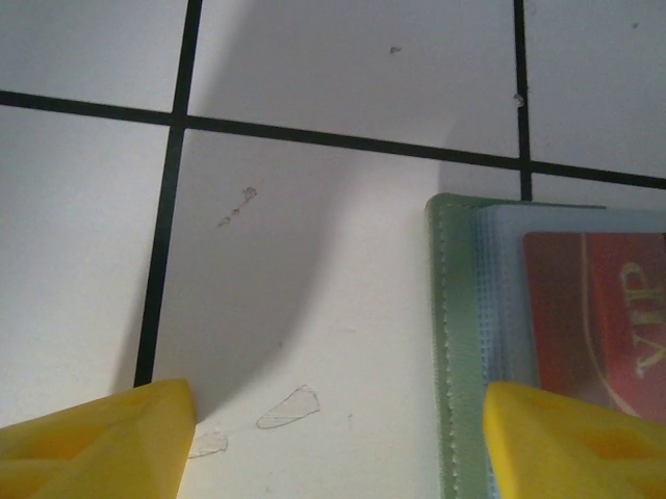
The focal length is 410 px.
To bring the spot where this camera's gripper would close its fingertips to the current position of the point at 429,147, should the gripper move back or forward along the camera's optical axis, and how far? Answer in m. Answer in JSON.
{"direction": "forward", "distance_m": 0.024}

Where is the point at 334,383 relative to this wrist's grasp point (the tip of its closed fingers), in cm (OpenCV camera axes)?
(-0.1, -0.2, 0.8)

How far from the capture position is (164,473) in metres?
0.080

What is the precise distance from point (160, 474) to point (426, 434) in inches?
2.44

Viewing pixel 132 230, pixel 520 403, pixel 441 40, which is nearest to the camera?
pixel 520 403

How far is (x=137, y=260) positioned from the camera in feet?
0.325

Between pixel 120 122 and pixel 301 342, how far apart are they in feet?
0.238

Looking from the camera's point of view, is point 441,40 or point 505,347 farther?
point 441,40

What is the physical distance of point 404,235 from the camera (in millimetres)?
112

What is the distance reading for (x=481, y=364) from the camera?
100 millimetres

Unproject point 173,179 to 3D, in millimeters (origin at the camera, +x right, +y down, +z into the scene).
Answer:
(-40, -18, 104)

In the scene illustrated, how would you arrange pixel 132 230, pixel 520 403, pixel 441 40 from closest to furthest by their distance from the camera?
pixel 520 403
pixel 132 230
pixel 441 40

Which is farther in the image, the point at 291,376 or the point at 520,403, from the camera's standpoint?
the point at 291,376

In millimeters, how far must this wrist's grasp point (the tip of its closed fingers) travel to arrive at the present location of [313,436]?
13

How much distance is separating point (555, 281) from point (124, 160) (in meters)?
0.113

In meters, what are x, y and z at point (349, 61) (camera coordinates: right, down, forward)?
(0.005, -0.055, 0.119)

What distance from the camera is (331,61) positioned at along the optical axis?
0.118 meters

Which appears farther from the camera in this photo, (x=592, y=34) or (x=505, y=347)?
(x=592, y=34)

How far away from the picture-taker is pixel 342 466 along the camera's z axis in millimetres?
99

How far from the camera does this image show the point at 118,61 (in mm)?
107

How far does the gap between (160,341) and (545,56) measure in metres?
0.142

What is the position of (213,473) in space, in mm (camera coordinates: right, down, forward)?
(-27, 51, 93)

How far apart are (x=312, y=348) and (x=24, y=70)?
0.101 metres

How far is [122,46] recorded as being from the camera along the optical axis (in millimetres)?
108

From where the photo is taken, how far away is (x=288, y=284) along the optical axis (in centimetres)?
10.4

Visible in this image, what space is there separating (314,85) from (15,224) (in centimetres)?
8.3

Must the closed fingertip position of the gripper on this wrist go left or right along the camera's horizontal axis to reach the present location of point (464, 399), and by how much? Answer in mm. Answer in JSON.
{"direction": "right", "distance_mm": 32}
